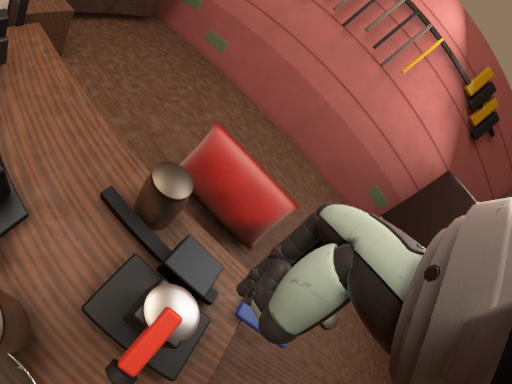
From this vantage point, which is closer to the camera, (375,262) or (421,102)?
(375,262)

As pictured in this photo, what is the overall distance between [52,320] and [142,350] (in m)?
0.187

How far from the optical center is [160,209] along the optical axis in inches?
14.20

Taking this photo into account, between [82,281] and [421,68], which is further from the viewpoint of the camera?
[421,68]

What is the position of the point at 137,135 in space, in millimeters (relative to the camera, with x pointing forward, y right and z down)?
(784, -470, -224)

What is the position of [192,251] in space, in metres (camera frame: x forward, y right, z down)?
(0.367, -0.110, 0.103)

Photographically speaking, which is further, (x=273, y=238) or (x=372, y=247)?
(x=273, y=238)

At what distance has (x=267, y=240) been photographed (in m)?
0.964

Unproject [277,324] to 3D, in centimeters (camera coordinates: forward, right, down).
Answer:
(7.7, 0.8, 5.2)

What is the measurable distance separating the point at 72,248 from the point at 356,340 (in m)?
1.326

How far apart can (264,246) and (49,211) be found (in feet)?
2.600

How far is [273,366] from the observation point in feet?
2.009

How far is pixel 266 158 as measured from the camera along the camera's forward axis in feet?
4.476

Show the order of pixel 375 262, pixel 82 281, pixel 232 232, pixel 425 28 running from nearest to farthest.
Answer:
pixel 375 262 < pixel 82 281 < pixel 232 232 < pixel 425 28

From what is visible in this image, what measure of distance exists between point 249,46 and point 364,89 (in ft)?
3.146

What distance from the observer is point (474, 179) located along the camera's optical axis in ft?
4.288

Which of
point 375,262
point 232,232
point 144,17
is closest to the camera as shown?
point 375,262

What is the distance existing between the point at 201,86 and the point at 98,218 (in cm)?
125.2

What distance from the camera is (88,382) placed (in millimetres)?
177

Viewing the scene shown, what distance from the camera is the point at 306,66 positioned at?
1.484 meters

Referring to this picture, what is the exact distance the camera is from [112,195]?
36.3 cm

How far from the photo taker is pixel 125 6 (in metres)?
1.057

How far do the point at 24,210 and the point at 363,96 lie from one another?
1855 millimetres
